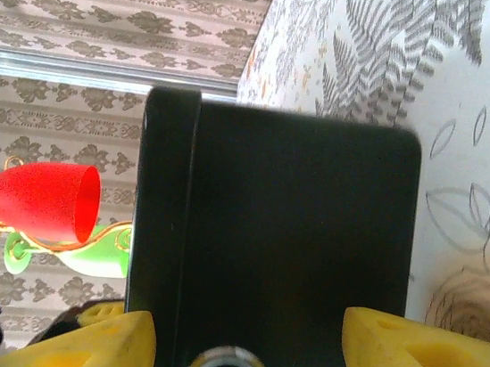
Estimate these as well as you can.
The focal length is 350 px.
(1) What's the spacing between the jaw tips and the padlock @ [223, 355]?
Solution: 0.011 m.
